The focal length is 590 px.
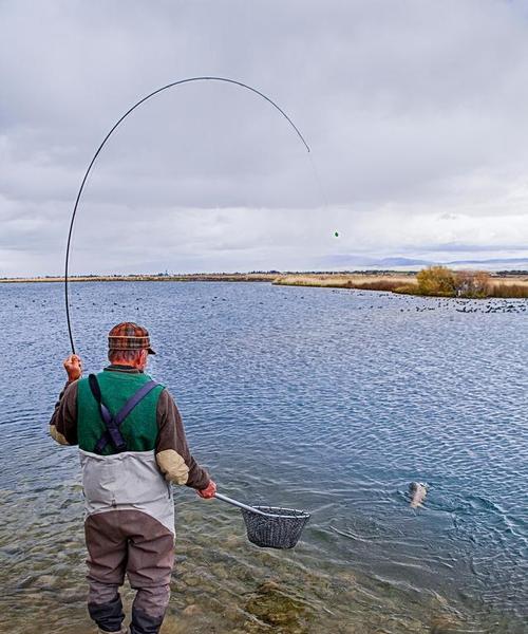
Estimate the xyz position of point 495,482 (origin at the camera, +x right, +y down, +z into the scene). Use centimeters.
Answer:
(379, 270, 966)

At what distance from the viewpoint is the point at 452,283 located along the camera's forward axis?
6225 centimetres

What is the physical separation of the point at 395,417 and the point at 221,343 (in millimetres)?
15057

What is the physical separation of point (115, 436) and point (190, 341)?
2520 centimetres

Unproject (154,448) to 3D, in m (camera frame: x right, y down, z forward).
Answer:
(-0.77, 0.93, 4.18)

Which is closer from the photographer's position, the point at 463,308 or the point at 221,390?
the point at 221,390

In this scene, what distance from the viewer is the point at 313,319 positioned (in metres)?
40.4

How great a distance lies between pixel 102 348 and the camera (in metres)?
26.8

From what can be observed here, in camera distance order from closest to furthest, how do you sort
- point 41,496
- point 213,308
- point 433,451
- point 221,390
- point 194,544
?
point 194,544, point 41,496, point 433,451, point 221,390, point 213,308

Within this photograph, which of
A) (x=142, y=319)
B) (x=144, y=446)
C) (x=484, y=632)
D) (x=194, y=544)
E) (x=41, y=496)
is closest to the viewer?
(x=144, y=446)

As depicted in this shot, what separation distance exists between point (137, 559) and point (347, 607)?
282 centimetres

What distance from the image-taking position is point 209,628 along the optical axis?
551 centimetres

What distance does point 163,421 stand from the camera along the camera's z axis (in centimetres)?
412

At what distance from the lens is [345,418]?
13.7 meters

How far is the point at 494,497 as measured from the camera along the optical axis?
9086 mm

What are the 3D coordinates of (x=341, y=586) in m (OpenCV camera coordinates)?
(0.85, 2.96, 6.50)

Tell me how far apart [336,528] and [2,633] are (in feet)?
14.1

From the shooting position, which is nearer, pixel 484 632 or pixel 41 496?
pixel 484 632

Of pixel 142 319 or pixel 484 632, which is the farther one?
pixel 142 319

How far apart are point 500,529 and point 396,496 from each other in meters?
1.61

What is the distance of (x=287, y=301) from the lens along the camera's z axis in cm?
6450

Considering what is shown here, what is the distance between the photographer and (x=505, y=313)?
43156 millimetres

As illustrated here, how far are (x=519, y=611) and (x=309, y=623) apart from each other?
89.8 inches
